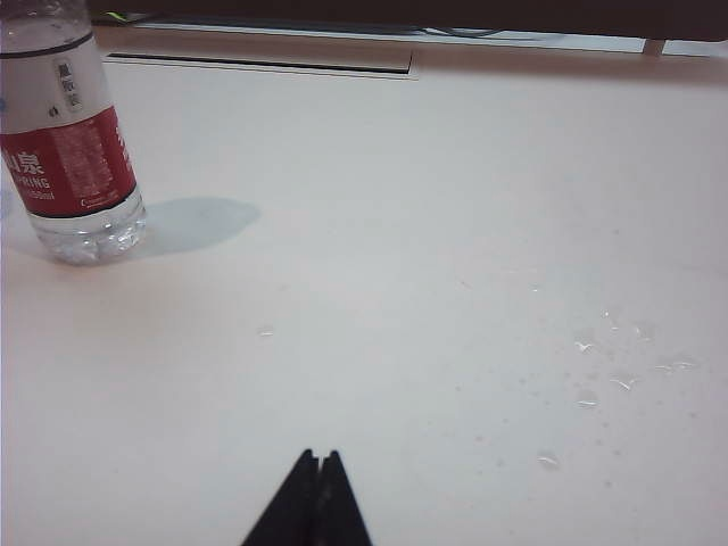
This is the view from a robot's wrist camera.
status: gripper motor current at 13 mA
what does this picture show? a clear plastic water bottle with a red label stands on a white tabletop that has some water drops on it.
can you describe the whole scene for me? it's a mostly empty white surface with a clear bottle with a red label at the upper left and scattered water droplets on the right. the dark tips of a gripper poke in at the bottom, and there's a dark bar and some cables along the top edge.
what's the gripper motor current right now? the gripper motor current is 13 mA.
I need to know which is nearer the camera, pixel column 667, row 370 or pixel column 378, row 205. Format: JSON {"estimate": "pixel column 667, row 370"}
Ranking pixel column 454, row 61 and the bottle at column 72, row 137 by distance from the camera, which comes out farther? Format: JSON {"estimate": "pixel column 454, row 61"}
